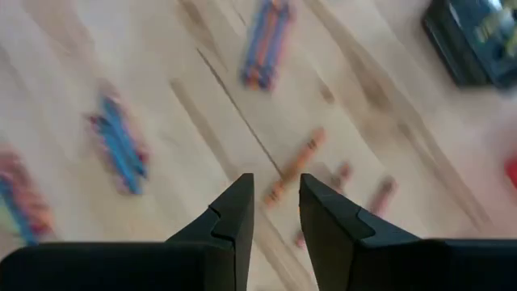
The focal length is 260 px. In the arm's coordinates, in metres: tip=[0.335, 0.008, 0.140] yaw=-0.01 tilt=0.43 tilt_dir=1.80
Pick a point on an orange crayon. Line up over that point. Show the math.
Orange crayon: at (295, 166)
Where the gripper would land: (283, 173)
Offset right in the picture ≈ 0.011 m
Offset up in the picture ≈ 0.007 m
Picture right, in the arm's axes = (cos(yaw), sin(yaw)) = (cos(-0.01), sin(-0.01)) = (1.000, -0.010)
Picture up, in the arm's axes = (-sin(yaw), cos(yaw)) = (0.010, 1.000)
Move = offset right × picture right + offset up × picture up = 0.011 × (1.000, -0.010) + 0.007 × (0.010, 1.000) = (0.011, 0.007) m
Target = tip + move = (0.335, 0.008) + (0.011, 0.007) = (0.346, 0.015) m
Length of the move = √(0.011² + 0.007²) = 0.013 m
Lined up before moving (within 0.02 m)? 0.013 < 0.02, so yes
